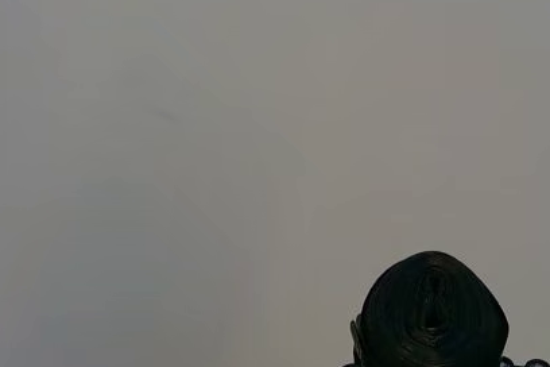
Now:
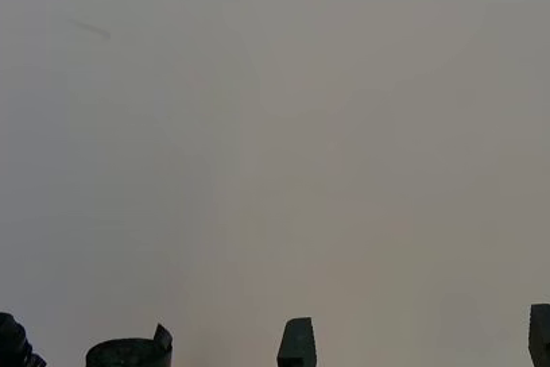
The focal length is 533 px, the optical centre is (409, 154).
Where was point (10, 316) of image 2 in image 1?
out of view
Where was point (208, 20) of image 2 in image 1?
[262, 106]
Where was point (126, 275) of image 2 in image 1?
[173, 337]
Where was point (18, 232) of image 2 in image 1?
[76, 293]
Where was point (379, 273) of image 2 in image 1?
hidden
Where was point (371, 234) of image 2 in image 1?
hidden
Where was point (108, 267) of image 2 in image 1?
[157, 329]
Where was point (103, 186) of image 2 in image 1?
[157, 253]
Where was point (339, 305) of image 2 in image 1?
out of view
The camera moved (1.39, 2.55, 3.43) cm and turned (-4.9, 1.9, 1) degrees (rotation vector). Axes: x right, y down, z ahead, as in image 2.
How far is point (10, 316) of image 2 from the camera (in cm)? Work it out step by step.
Same point in image 1: out of view, so can't triangulate
Depth by eye ~ 33.7 cm
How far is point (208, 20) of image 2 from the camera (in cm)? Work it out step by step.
Same point in image 1: (262, 106)
Lens distortion: small
With the camera's turn undone = (262, 106) rotated by (4.9, -1.9, -1) degrees = (240, 62)
Shift in y = 62 - 20 = 42 px
Pixels from centre = 62 - 154 = -92 px
Depth = (focal length * move down - pixels from centre * move ahead) / shift = (533 * 2.55 - (-92) * 3.43) / 42 = (1359.15 - (-315.56)) / 42 = 1674.71 / 42 = 39.9 cm
